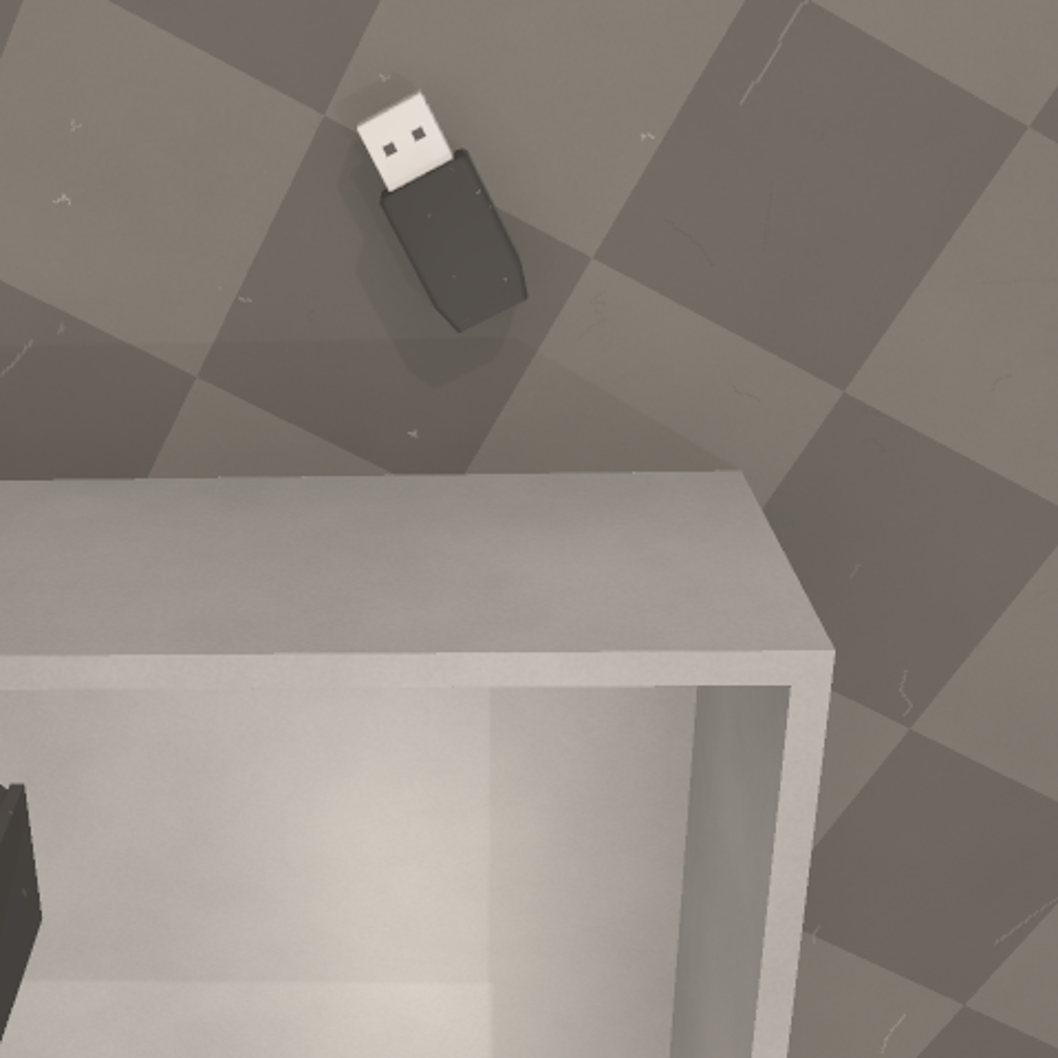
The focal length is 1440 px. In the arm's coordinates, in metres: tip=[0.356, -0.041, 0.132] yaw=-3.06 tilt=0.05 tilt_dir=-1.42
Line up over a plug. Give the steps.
Plug: pixel (444, 214)
Spot straight below the gripper: (480, 233)
Offset right in the picture ≈ -0.007 m
Offset up in the picture ≈ 0.003 m
Picture right, in the arm's axes = (cos(yaw), sin(yaw)) = (cos(-3.06), sin(-3.06)) = (-0.997, -0.082)
Picture up, in the arm's axes = (-sin(yaw), cos(yaw)) = (0.082, -0.997)
Move = offset right × picture right + offset up × picture up = -0.007 × (-0.997, -0.082) + 0.003 × (0.082, -0.997) = (0.007, -0.002) m
Goal = tip + move = (0.356, -0.041) + (0.007, -0.002) = (0.363, -0.043) m
Length of the move = √(0.007² + (-0.002)²) = 0.007 m
Lined up already (within 0.02 m)? 0.007 < 0.02, so yes
